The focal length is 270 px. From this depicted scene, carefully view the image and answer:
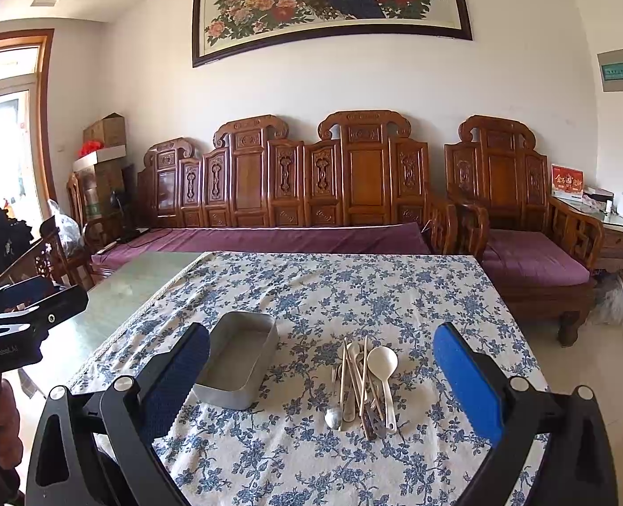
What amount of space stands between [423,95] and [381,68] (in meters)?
0.288

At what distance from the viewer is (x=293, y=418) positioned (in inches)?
14.72

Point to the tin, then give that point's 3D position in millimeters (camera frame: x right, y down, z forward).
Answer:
[240, 359], at (-143, 211, 503)

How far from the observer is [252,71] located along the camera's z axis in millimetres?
1425

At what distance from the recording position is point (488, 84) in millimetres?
1109

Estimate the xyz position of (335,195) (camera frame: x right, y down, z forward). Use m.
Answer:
(0.132, -0.322, 1.506)

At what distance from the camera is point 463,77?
1144mm

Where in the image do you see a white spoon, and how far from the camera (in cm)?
(384, 365), 44.6 cm

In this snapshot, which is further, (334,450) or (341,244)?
(341,244)

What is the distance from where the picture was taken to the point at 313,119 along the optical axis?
1473 mm

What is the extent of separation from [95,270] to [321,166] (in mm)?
1665

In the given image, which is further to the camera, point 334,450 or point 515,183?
point 515,183

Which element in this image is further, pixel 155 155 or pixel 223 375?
pixel 155 155

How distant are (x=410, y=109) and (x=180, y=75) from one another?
1.602m

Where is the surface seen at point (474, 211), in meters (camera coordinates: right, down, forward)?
(0.625, -0.160, 0.912)

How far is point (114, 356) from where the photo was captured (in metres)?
0.493

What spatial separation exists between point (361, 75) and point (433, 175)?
713 mm

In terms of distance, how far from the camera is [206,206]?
1.723 metres

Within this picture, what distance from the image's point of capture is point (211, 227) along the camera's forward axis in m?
1.710

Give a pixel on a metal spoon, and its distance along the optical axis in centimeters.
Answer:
[334, 417], 36.8 centimeters
